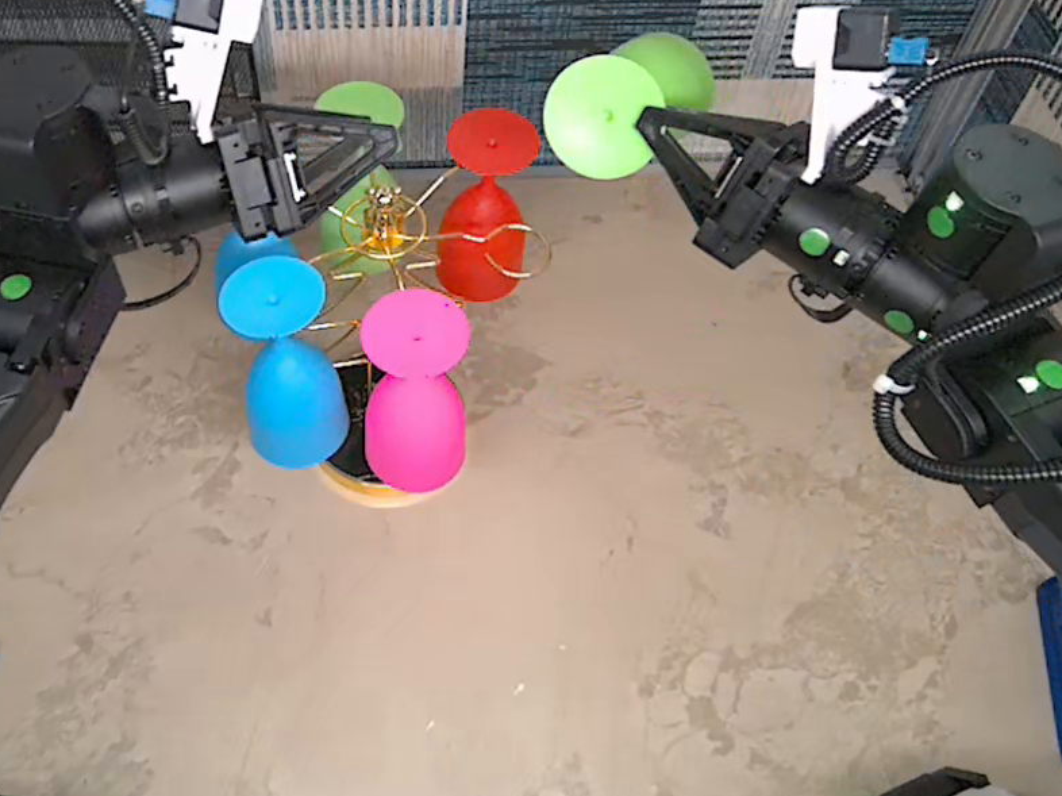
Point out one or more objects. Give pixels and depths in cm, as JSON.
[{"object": "pink wine glass", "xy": [414, 434], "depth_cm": 77.3}]
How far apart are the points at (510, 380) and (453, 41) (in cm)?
38.0
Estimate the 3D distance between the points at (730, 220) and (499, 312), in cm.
55.8
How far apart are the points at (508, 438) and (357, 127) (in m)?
0.518
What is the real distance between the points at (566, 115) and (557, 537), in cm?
47.1
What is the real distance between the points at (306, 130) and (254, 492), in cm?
50.3
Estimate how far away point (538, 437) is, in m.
1.007
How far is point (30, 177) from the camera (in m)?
0.493
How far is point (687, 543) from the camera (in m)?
0.936
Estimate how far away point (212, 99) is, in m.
0.567
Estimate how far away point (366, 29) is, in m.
1.120
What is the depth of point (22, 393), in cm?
49.1
